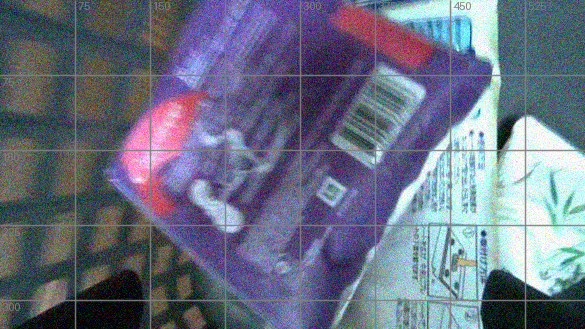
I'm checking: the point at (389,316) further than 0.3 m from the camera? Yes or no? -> No.
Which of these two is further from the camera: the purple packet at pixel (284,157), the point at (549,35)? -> The point at (549,35).
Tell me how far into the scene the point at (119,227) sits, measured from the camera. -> 0.191 m.
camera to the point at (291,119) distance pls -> 0.134 m.
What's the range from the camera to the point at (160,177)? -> 0.154 m.
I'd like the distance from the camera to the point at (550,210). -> 0.154 m.
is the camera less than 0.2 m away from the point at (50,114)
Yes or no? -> Yes.
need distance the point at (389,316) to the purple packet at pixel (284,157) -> 0.092 m.
